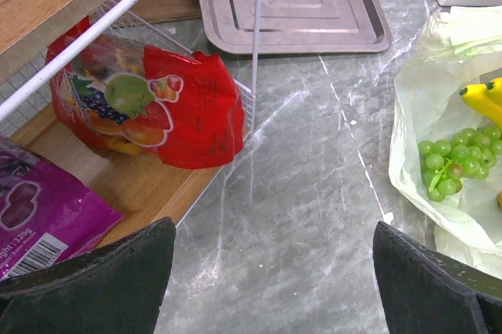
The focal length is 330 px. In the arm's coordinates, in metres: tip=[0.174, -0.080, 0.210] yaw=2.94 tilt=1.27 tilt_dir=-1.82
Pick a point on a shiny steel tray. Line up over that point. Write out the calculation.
Shiny steel tray: pixel (308, 26)
Spot straight below the gripper: (247, 277)
Error right in the image ≈ 0.061 m
Error up in the image ≈ 0.330 m
Image right, in the arm's axes = (cos(yaw), sin(yaw)) = (cos(2.94), sin(2.94)) = (-0.980, 0.200)
Image up, in the arm's axes = (-sin(yaw), cos(yaw)) = (-0.200, -0.980)
Move = error right × image right + error up × image up = 0.061 × (-0.980, 0.200) + 0.330 × (-0.200, -0.980) = (-0.126, -0.311) m
Goal = tip + move = (0.174, -0.080) + (-0.126, -0.311) = (0.048, -0.391) m
Distance to move = √((-0.126)² + (-0.311)²) = 0.336 m
Lined up before moving (within 0.02 m)? 0.336 ≥ 0.02, so no
